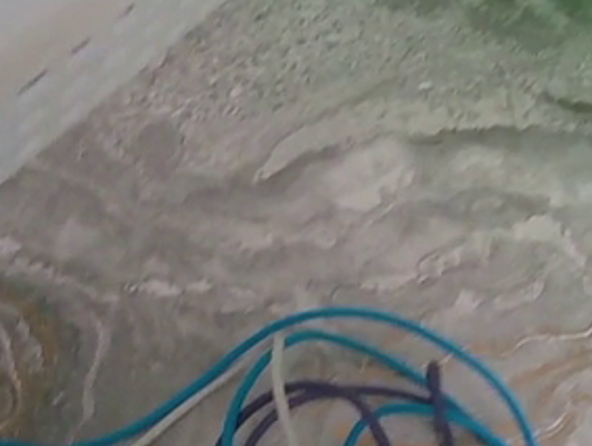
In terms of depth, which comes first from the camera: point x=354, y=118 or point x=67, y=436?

point x=67, y=436

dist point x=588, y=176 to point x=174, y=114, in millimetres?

104

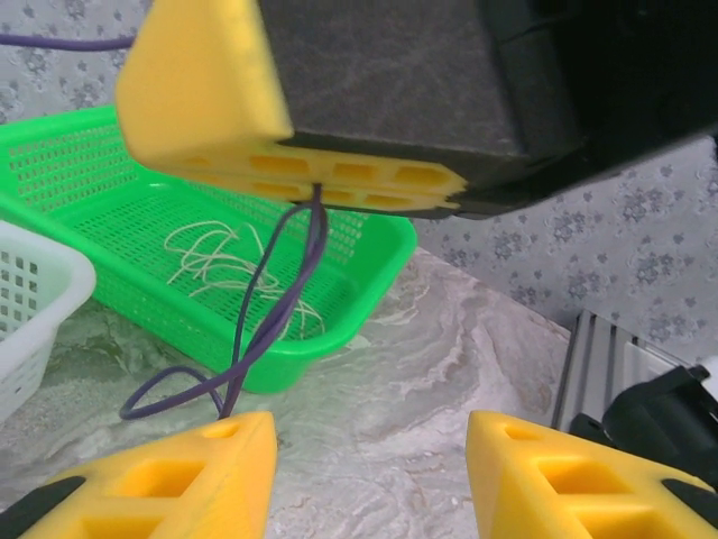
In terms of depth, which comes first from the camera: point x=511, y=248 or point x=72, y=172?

point x=72, y=172

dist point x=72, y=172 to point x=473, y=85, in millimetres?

513

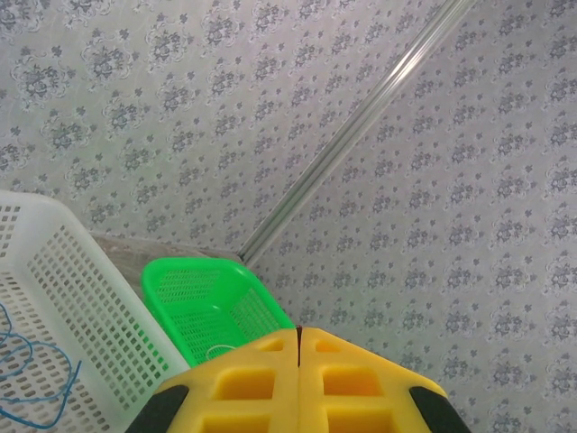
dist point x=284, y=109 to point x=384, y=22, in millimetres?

276

